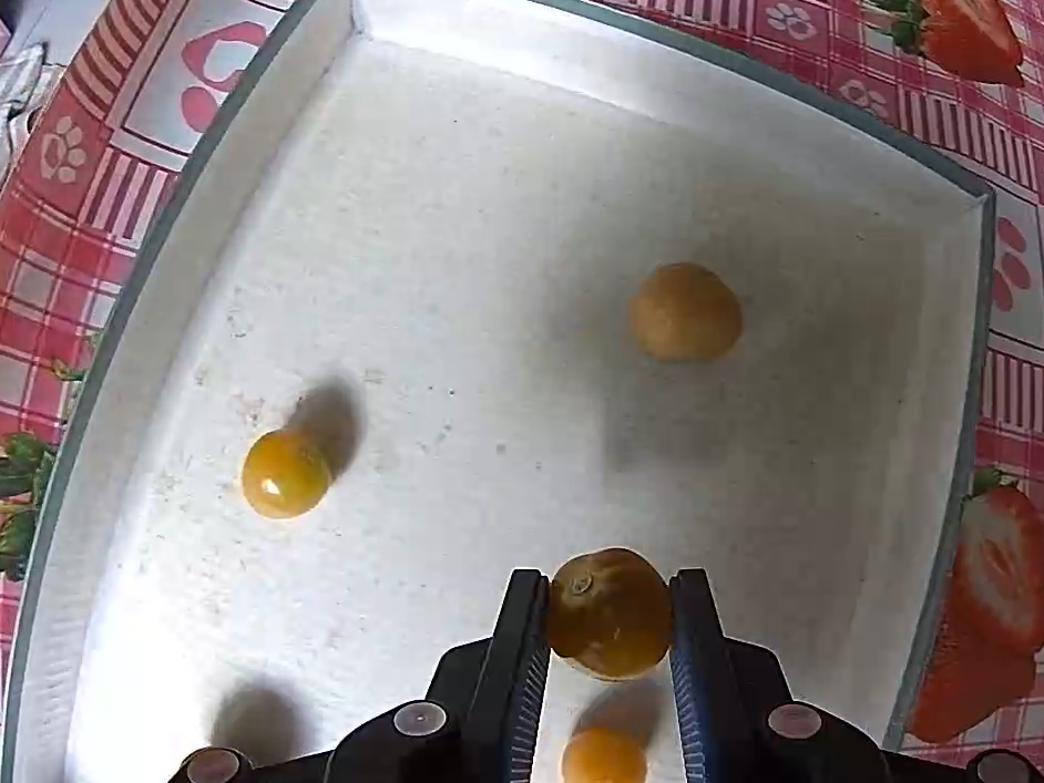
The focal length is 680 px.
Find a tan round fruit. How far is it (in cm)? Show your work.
Pixel: (684, 312)
Edge pixels: (628, 315), (743, 309)
Apparent size = sqrt((743 - 628)^2 + (315 - 309)^2) = 115 px
Real size ≈ 2.9 cm
Depth = focal length * real size / apparent size = 680 * 2.9 / 115 = 17.1 cm
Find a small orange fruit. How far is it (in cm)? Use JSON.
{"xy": [603, 765], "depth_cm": 14.6}
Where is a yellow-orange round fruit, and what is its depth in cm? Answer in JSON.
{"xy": [285, 472], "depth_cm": 14.2}
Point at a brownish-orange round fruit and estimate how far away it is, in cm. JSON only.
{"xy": [609, 612], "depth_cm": 11.1}
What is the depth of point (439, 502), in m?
0.16
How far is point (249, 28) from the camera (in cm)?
17.5
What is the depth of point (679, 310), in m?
0.16
